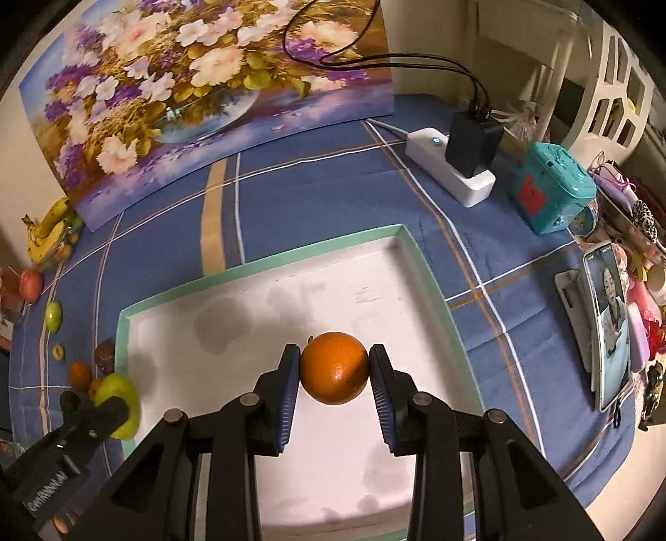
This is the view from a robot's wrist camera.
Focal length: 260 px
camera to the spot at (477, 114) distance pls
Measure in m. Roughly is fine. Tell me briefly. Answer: About 0.16 m from the camera.
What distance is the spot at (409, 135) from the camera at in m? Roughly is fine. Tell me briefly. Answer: It's roughly 0.26 m from the lens.
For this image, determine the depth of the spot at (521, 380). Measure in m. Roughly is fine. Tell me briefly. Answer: About 0.16 m from the camera.
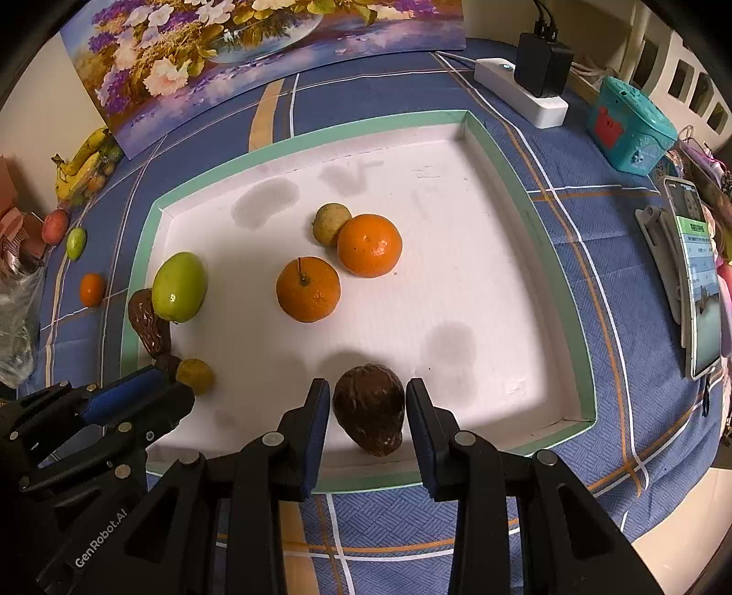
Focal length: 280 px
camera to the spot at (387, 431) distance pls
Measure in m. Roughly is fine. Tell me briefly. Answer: About 0.11 m from the camera.
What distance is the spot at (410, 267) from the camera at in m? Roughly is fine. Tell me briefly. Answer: It's roughly 0.16 m from the lens.
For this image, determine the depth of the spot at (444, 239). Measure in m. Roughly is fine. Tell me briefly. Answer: About 0.16 m from the camera.
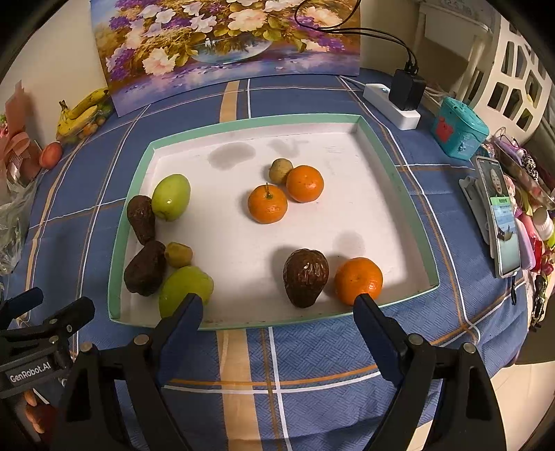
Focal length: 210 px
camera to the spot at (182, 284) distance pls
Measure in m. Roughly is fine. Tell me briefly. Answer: About 0.14 m from the camera.
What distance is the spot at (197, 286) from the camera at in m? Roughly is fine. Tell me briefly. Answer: It's roughly 0.15 m from the lens.
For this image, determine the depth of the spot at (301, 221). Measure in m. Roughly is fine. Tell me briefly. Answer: About 0.20 m from the camera.
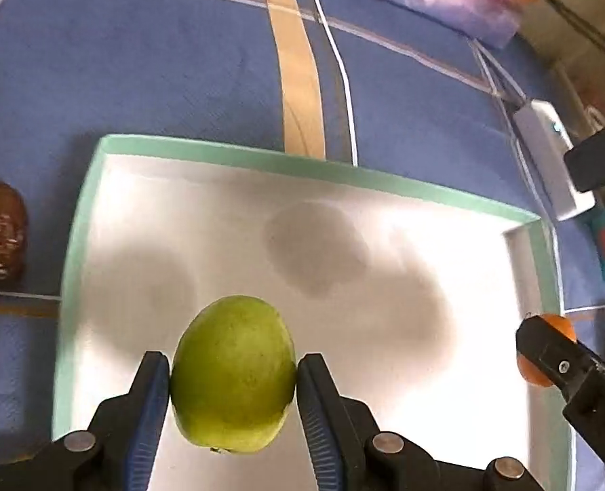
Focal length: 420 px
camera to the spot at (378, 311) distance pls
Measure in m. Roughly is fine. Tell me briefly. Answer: About 0.22 m from the camera.
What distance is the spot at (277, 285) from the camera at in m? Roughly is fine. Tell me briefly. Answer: It's roughly 0.20 m from the lens.
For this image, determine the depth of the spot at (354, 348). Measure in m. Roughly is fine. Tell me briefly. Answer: About 0.20 m from the camera.
